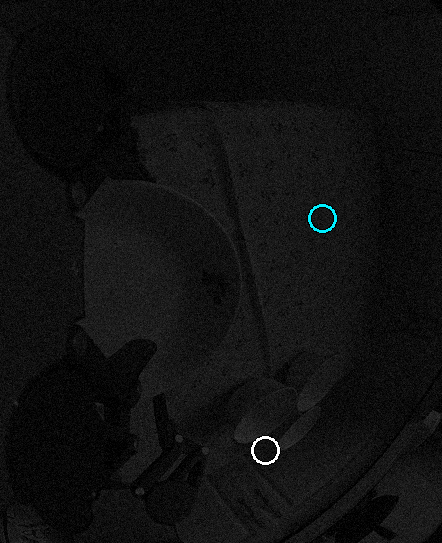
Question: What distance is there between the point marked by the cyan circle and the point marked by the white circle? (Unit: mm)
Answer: 819

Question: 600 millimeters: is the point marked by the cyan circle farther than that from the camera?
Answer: No

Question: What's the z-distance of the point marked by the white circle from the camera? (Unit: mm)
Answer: 714

